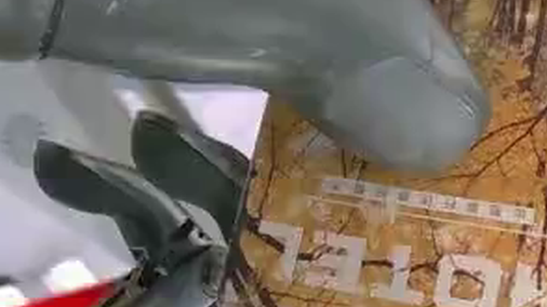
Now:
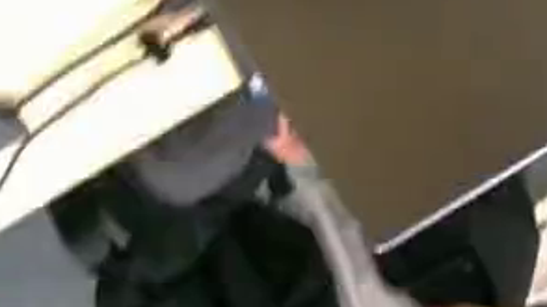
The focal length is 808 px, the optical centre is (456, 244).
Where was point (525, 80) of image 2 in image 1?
out of view
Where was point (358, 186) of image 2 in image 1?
out of view
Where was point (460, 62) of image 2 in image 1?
out of view
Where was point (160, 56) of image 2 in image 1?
out of view
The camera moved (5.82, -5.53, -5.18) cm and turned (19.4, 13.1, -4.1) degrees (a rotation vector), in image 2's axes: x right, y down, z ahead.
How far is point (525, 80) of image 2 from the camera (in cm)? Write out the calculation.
In image 1: out of view, so can't triangulate
Depth: about 39.4 cm
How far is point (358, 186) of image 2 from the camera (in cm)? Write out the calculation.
In image 1: out of view, so can't triangulate
Depth: about 37.7 cm
